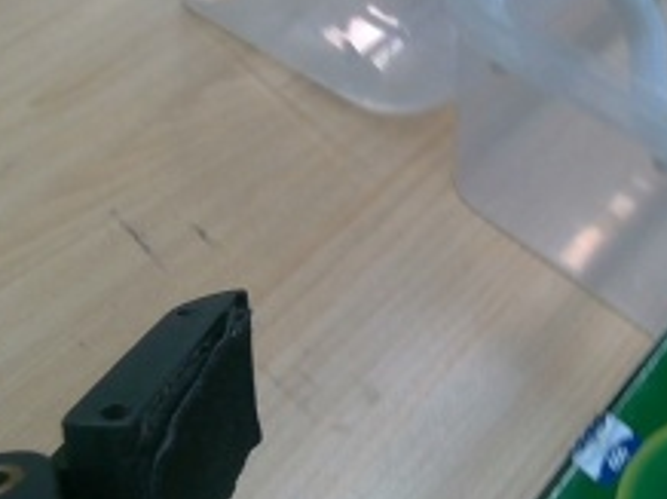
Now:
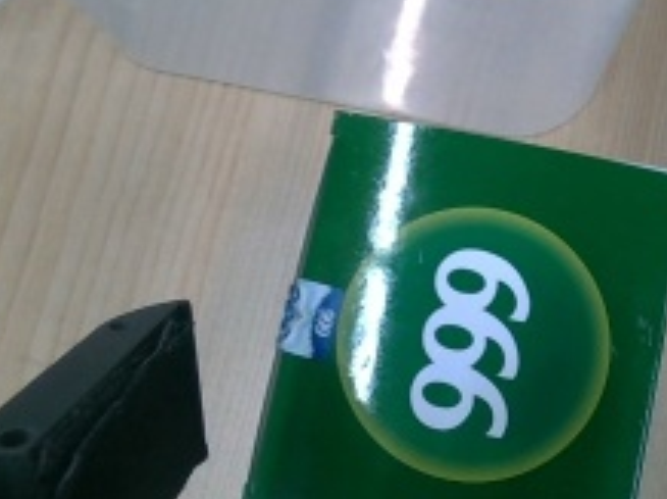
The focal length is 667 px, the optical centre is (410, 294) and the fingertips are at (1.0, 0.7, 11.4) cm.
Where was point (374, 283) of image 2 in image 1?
out of view
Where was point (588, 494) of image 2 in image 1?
out of view
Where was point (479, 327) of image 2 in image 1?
out of view
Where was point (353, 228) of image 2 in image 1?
out of view
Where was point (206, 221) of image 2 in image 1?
[462, 338]
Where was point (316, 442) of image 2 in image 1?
out of view
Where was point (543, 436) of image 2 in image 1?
out of view
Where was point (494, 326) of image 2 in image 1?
out of view
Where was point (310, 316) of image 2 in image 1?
[607, 447]
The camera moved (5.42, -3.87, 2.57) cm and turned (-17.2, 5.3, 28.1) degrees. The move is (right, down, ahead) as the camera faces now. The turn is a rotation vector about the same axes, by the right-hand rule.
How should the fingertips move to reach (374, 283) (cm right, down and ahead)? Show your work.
In image 1: out of view, so can't triangulate
Depth ≈ 14.0 cm
Right of the camera = (x - centre x) · depth / focal length = (374 - 410) · 14.0 / 667 = -0.8 cm
Down from the camera = (y - centre y) · depth / focal length = (283 - 294) · 14.0 / 667 = -0.2 cm
Offset = (right, down, depth) - fingertips = (-0.8, -0.2, 14.0) - (1.0, 0.7, 11.4) = (-1.8, -0.9, 2.6) cm
Is that point where the fingertips would close? no
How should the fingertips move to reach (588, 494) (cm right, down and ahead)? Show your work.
In image 1: out of view, so can't triangulate
Depth ≈ 13.0 cm
Right of the camera = (x - centre x) · depth / focal length = (588 - 410) · 13.0 / 667 = 3.5 cm
Down from the camera = (y - centre y) · depth / focal length = (494 - 294) · 13.0 / 667 = 3.9 cm
Offset = (right, down, depth) - fingertips = (3.5, 3.9, 13.0) - (1.0, 0.7, 11.4) = (2.5, 3.2, 1.6) cm
Is that point where the fingertips would close? no
